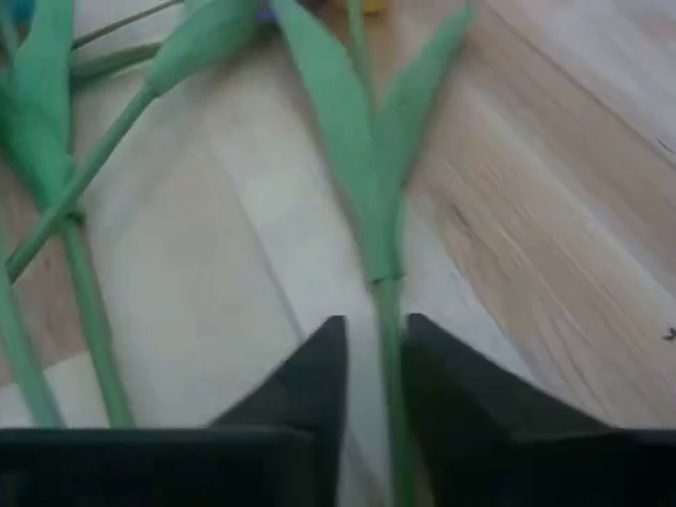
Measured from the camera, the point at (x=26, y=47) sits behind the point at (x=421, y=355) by 4.7 centimeters.
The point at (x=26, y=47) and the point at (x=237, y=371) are 11.7 centimeters apart.
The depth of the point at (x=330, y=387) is 7.2 centimeters.
